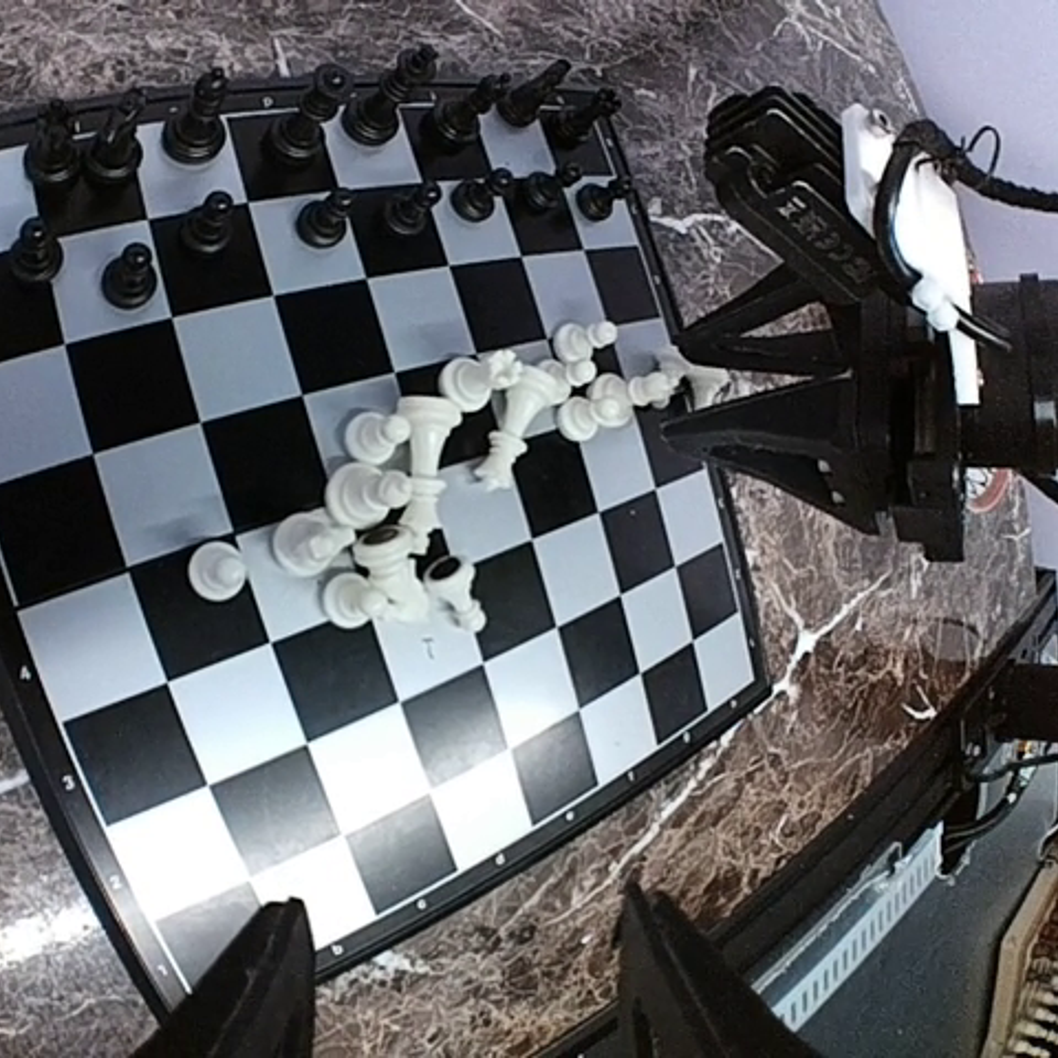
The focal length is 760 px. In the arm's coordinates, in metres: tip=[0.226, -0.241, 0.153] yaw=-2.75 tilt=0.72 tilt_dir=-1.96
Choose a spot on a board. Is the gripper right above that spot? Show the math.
Board: pixel (239, 754)
Where the gripper would land: (229, 756)
Gap right in the image ~ 0.003 m
Gap up in the image ~ 0.000 m
Image right, in the arm's axes = (cos(yaw), sin(yaw)) = (cos(-2.75), sin(-2.75)) = (-0.924, -0.382)
Image up, in the arm's axes = (-sin(yaw), cos(yaw)) = (0.382, -0.924)
Move = gap right * image right + gap up * image up = 0.003 * (-0.924, -0.382) + 0.000 * (0.382, -0.924) = (-0.003, -0.001) m
New position = tip + move = (0.226, -0.241) + (-0.003, -0.001) = (0.223, -0.242) m
Length of the move = sqrt((-0.003)**2 + (-0.001)**2) = 0.003 m
Lined up (within 0.02 m)? 0.003 < 0.02, so yes
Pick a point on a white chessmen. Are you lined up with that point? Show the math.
White chessmen: pixel (214, 567)
Where the gripper would land: (229, 756)
Gap right in the image ~ -0.006 m
Gap up in the image ~ 0.052 m
Image right, in the arm's axes = (cos(yaw), sin(yaw)) = (cos(-2.75), sin(-2.75)) = (-0.924, -0.382)
Image up, in the arm's axes = (-sin(yaw), cos(yaw)) = (0.382, -0.924)
Move = gap right * image right + gap up * image up = -0.006 * (-0.924, -0.382) + 0.052 * (0.382, -0.924) = (0.025, -0.046) m
New position = tip + move = (0.226, -0.241) + (0.025, -0.046) = (0.251, -0.287) m
Length of the move = sqrt(0.025**2 + (-0.046)**2) = 0.052 m
Lined up (within 0.02 m)? 0.052 >= 0.02, so no
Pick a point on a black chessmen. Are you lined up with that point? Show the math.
Black chessmen: pixel (371, 115)
Where the gripper would land: (229, 756)
Gap right in the image ~ 0.038 m
Gap up in the image ~ 0.197 m
Image right, in the arm's axes = (cos(yaw), sin(yaw)) = (cos(-2.75), sin(-2.75)) = (-0.924, -0.382)
Image up, in the arm's axes = (-sin(yaw), cos(yaw)) = (0.382, -0.924)
Move = gap right * image right + gap up * image up = 0.038 * (-0.924, -0.382) + 0.197 * (0.382, -0.924) = (0.040, -0.197) m
New position = tip + move = (0.226, -0.241) + (0.040, -0.197) = (0.266, -0.438) m
Length of the move = sqrt(0.040**2 + (-0.197)**2) = 0.201 m
Lined up (within 0.02 m)? 0.201 >= 0.02, so no
